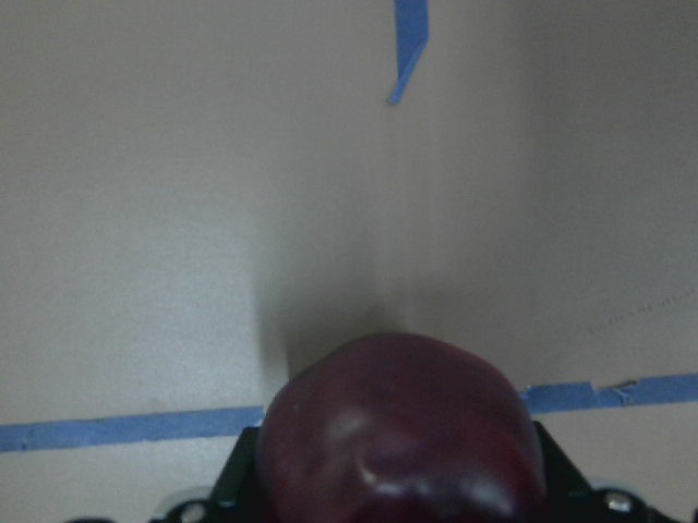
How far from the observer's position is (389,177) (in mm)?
158

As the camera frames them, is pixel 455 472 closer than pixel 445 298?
Yes

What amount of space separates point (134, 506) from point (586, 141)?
19.4cm

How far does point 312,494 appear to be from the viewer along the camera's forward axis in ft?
0.40

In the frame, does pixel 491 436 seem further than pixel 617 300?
No

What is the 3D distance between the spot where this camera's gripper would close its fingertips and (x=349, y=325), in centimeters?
3.9

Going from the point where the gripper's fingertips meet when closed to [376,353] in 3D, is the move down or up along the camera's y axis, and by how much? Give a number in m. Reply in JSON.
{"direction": "up", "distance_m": 0.032}

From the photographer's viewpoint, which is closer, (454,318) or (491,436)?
(491,436)

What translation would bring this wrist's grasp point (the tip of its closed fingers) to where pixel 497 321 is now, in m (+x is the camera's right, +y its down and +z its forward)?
(0.036, -0.038, 0.005)

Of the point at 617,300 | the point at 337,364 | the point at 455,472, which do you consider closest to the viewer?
the point at 455,472

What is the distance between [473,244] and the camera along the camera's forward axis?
0.16m

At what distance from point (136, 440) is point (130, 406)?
0.01 m

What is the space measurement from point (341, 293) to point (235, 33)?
0.09 metres

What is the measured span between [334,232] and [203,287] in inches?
1.81

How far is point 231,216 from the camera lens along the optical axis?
0.16 m

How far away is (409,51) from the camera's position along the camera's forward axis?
0.501ft

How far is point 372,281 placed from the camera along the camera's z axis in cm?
16.4

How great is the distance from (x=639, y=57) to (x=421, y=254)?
0.09 m

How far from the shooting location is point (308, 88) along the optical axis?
154 millimetres

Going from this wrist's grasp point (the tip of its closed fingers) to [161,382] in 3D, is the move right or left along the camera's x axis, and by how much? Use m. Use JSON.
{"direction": "left", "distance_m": 0.075}

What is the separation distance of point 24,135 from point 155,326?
0.07 meters

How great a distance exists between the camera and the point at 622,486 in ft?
0.57

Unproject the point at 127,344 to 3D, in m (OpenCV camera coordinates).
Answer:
(-0.074, 0.028, 0.168)

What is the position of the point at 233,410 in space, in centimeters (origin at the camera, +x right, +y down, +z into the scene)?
(-3.9, 5.0, 17.1)

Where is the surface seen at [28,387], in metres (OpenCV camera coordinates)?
(-0.109, 0.042, 0.170)

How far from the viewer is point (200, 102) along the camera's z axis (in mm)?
155

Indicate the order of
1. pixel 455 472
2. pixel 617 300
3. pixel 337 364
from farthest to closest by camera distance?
pixel 617 300
pixel 337 364
pixel 455 472
